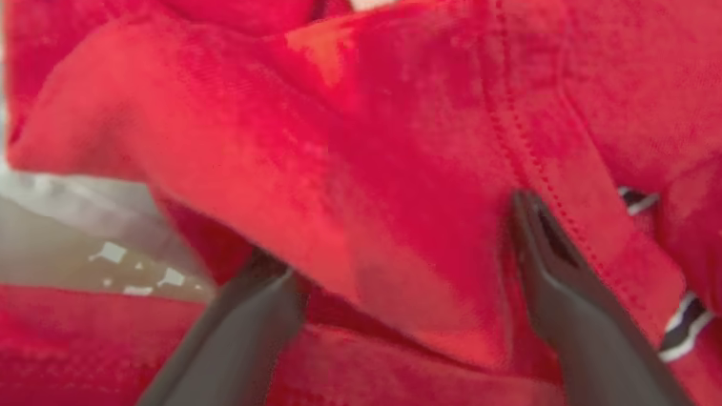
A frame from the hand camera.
Prompt: What depth would a depth sensor at the camera report for the surface at (16, 192) in cm? Roughly is fine. Digits only.
Response: 9

Prompt: How far is the surface at (644, 358) from where the picture was taken in cm? Roughly is fine. Digits only.
Response: 7

Prompt: Report the depth value at the surface at (565, 290). [cm] Roughly is fine. Digits only.
Response: 8

Prompt: what depth is the surface at (640, 359) at
[cm] Roughly is fine. Digits only.
Response: 7

Prompt: Camera-to-surface at (548, 192) range in cm? Roughly is fine. Digits only.
Response: 10

Prompt: Is the surface at (544, 236) more than 21 cm from where the picture was taken? Yes or no?
Response: no

